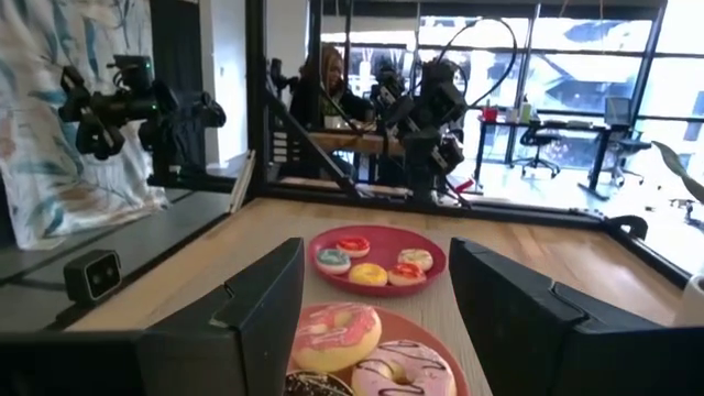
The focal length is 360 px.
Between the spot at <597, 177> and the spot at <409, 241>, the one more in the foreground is the spot at <409, 241>.
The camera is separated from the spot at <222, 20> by 3.3 meters.
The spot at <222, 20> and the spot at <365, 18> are 1.6 meters apart.
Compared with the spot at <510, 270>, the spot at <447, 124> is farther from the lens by 0.5 meters.
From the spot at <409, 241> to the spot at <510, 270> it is 0.5 meters.
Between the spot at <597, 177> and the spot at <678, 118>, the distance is 0.9 meters.
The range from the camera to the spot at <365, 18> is 4.0 meters.
